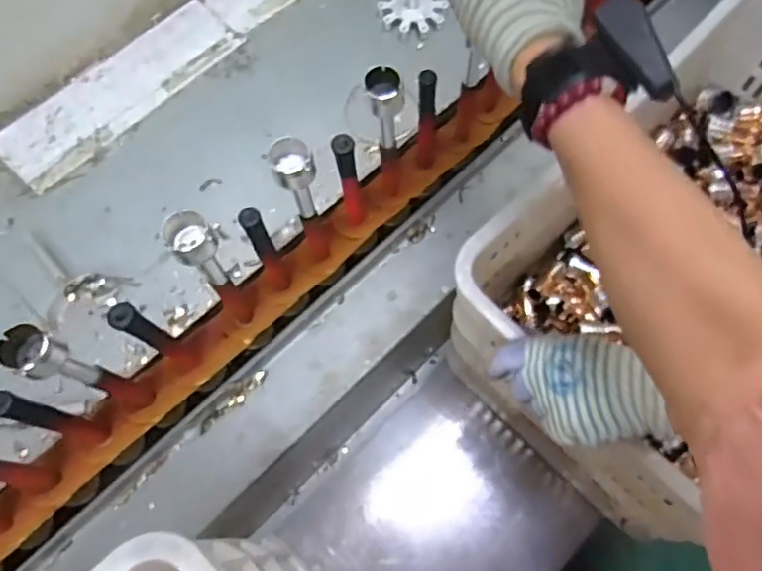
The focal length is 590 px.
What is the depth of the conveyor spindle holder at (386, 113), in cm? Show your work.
Edge pixels: (372, 68), (397, 193)
True span ≈ 11.8 cm
Span in the image = √((397 - 372)² + (193 - 68)²) = 127 px
Depth = focal length × true span / span in the image = 590 × 11.8 / 127 = 54.8 cm
